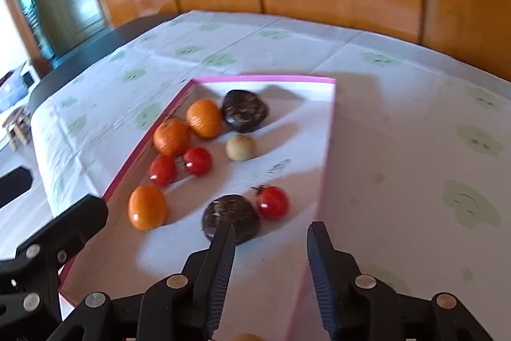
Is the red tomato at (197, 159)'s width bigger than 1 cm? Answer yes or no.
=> yes
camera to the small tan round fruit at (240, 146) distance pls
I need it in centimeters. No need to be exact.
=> The distance from the camera to the small tan round fruit at (240, 146) is 25 cm.
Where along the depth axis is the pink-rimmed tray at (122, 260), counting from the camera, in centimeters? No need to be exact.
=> In camera coordinates, the pink-rimmed tray at (122, 260) has a depth of 21 cm.
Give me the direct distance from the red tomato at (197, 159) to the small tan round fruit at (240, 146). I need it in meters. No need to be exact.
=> From the red tomato at (197, 159) to the small tan round fruit at (240, 146) it is 0.04 m.
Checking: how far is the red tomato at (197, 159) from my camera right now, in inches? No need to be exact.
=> The camera sees the red tomato at (197, 159) at a depth of 10 in.
